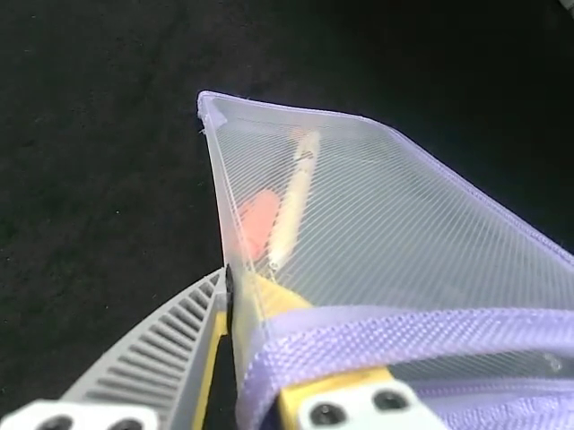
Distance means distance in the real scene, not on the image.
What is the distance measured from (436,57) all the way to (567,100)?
115 mm

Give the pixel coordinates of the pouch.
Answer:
[376, 233]

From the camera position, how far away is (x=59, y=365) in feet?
0.757

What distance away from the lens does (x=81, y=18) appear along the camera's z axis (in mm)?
258

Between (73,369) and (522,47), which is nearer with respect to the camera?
(73,369)

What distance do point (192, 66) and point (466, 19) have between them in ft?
0.692

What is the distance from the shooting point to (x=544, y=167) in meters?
0.309

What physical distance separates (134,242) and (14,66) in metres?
0.129

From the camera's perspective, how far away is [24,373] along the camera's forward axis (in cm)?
22.7

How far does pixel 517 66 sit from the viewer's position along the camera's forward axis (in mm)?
315

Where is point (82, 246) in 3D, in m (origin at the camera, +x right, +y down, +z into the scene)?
(-0.114, 0.022, 0.242)

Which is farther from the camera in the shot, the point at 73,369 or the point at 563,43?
the point at 563,43

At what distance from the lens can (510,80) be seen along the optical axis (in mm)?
312

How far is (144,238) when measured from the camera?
0.249 metres

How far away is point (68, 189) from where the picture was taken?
245 millimetres

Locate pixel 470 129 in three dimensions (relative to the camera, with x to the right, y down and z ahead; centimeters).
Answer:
(14.2, -5.9, 30.0)

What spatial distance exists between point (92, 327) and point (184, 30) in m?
0.195
